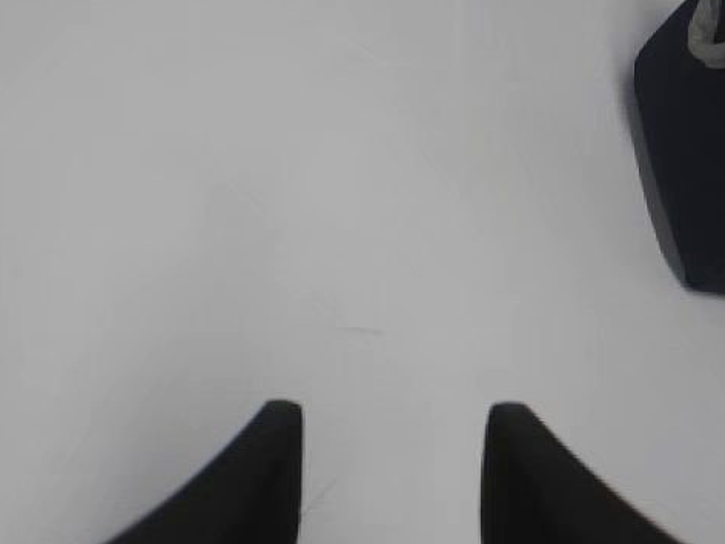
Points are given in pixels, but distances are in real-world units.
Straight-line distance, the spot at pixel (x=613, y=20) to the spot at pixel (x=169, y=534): 62.2 cm.
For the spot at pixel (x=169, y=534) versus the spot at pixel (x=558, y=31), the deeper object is the spot at pixel (x=558, y=31).
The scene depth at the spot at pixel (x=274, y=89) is 51.5 cm.
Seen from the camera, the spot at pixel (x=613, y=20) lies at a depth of 61.2 cm.
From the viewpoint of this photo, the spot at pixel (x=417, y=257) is 43.6 cm away.
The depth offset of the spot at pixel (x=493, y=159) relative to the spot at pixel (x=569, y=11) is -12.0 cm.
